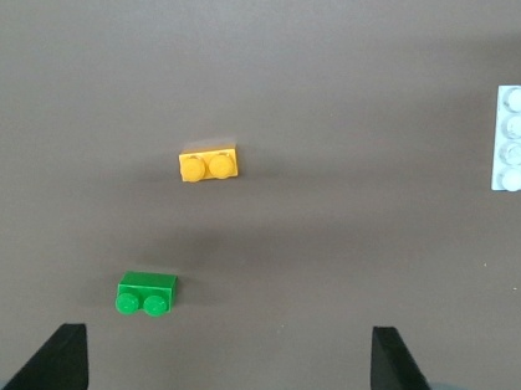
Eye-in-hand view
From where the fingers are now, what move reaches the yellow block near <210, 165>? Give all three directions. Roughly is fine.
Answer:
47mm left, 18mm up and 368mm forward to reach the yellow block near <210, 165>.
How far from the tips of my gripper is the green brick near <148, 293>? Roughly is fine.
Answer:
About 425mm.
